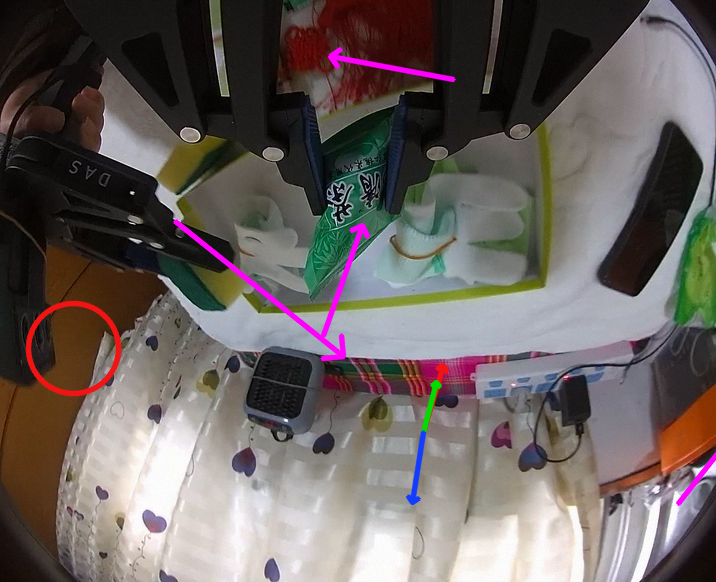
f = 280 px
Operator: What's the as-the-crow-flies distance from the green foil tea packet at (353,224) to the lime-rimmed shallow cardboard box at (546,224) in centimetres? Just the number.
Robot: 12.6
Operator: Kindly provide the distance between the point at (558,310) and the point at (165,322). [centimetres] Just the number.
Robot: 101.6
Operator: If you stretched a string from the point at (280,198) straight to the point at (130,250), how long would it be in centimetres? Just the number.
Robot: 12.5
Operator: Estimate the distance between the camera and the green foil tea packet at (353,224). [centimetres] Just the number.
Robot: 10.6
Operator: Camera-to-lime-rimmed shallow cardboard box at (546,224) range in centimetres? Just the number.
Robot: 14.2
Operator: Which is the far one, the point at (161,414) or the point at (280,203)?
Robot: point at (161,414)
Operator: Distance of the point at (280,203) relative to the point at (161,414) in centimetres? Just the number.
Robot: 82.0
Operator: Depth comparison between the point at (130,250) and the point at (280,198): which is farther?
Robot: point at (280,198)
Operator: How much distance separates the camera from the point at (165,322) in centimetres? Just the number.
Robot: 76.0
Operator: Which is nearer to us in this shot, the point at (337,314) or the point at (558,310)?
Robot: point at (558,310)
